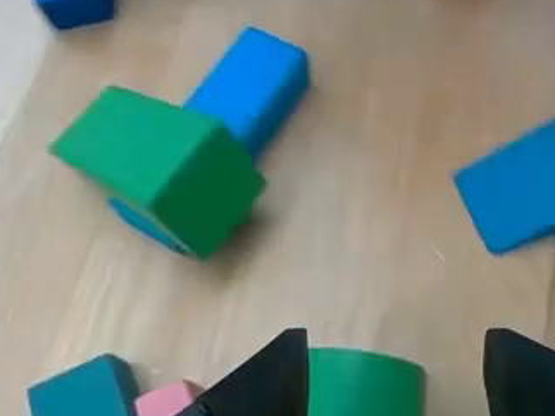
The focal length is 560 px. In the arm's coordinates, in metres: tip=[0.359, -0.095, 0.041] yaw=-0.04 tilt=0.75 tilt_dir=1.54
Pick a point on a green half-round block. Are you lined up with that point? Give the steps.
Green half-round block: pixel (366, 397)
Where the gripper would land if lowered straight down: (381, 391)
Offset right in the image ~ -0.004 m
Offset up in the image ~ -0.001 m
Image right, in the arm's axes = (cos(yaw), sin(yaw)) = (cos(-0.04), sin(-0.04)) = (0.999, -0.040)
Image up, in the arm's axes = (-sin(yaw), cos(yaw)) = (0.040, 0.999)
Move = offset right * image right + offset up * image up = -0.004 * (0.999, -0.040) + (-0.001) * (0.040, 0.999) = (-0.004, -0.001) m
Goal = tip + move = (0.359, -0.095) + (-0.004, -0.001) = (0.355, -0.096) m
Length of the move = sqrt((-0.004)**2 + (-0.001)**2) = 0.004 m
Lined up (within 0.02 m)? 0.004 < 0.02, so yes
